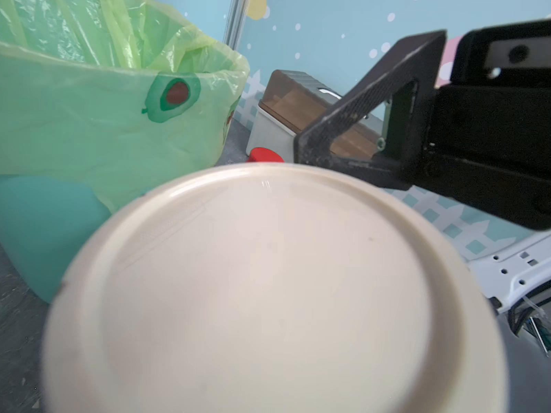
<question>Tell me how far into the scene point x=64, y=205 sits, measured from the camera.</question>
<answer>5.9 inches</answer>
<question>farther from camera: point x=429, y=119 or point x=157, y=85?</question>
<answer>Point x=157, y=85</answer>
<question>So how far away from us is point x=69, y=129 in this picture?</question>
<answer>4.7 inches</answer>
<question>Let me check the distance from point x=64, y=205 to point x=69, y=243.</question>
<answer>1.7 inches</answer>
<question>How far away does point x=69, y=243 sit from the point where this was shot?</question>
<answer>7.0 inches</answer>
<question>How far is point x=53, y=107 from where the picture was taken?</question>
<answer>4.3 inches</answer>
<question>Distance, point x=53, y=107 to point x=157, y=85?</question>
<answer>2.1 inches</answer>
